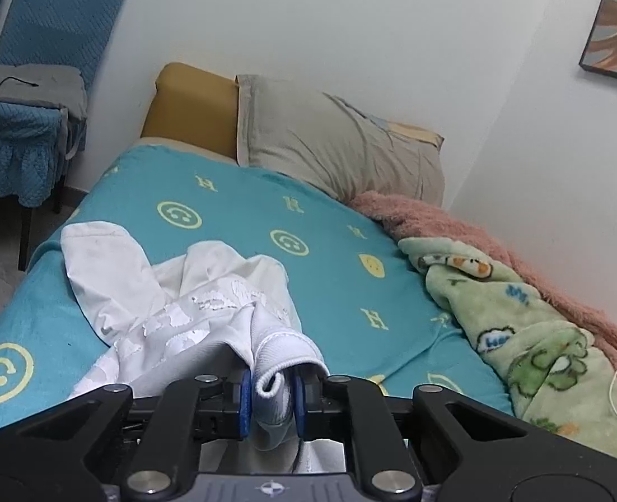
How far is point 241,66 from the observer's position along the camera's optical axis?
1150 millimetres

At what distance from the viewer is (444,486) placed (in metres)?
0.06

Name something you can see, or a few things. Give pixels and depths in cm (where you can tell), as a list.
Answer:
- green cartoon blanket (532, 335): 66.9 cm
- grey pillow (336, 144): 109.4 cm
- garment (185, 301)

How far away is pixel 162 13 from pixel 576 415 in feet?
4.49

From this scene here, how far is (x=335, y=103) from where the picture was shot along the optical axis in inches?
44.65

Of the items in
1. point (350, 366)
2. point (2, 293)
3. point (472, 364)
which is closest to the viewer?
point (350, 366)

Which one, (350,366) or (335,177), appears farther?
(335,177)

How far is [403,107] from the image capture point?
4.277ft

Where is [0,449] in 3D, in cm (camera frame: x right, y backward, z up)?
(-5.5, -5.4, -3.6)

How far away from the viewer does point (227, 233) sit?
0.67 m

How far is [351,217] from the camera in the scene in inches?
41.09

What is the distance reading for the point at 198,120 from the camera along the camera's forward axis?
1.06 m

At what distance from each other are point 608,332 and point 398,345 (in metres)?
0.45

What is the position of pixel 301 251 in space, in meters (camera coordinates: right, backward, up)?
(-0.012, -0.736, -0.002)

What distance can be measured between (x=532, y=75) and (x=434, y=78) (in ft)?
1.28

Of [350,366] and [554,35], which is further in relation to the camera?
[554,35]

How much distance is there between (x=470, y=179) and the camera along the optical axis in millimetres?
1470

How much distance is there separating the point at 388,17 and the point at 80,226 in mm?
1147
